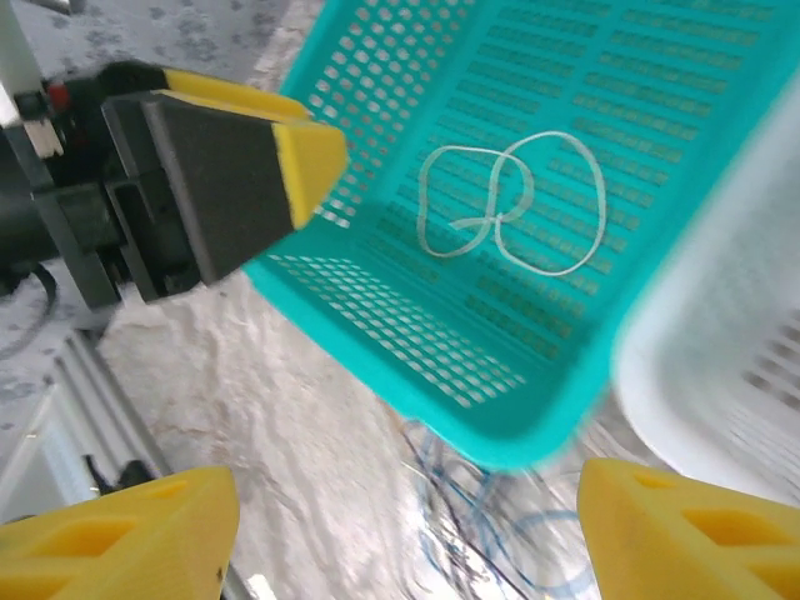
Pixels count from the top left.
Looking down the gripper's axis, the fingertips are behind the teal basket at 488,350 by 8 inches.
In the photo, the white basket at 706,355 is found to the right of the gripper.
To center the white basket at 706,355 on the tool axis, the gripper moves 6 inches to the right and 2 inches down.
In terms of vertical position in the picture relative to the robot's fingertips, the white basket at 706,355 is further up.
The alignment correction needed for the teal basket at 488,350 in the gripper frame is 2 inches to the right and 4 inches down.
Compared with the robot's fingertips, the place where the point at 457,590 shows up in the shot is lower.
